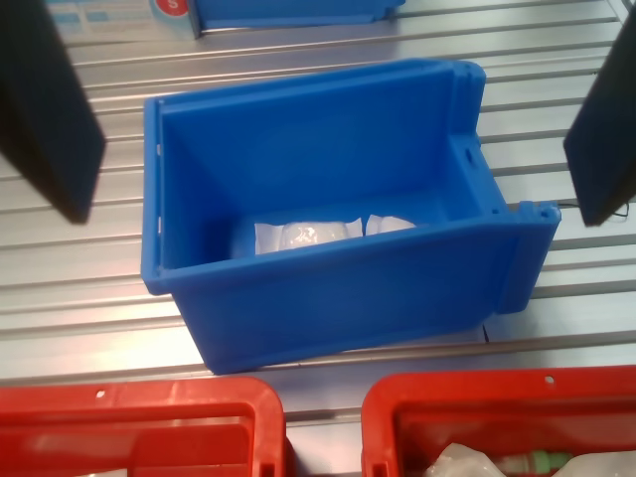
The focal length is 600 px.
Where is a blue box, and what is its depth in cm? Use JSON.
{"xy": [328, 298], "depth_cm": 36.0}
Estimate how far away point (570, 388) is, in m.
0.31
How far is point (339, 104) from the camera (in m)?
0.42
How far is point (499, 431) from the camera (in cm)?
33.6
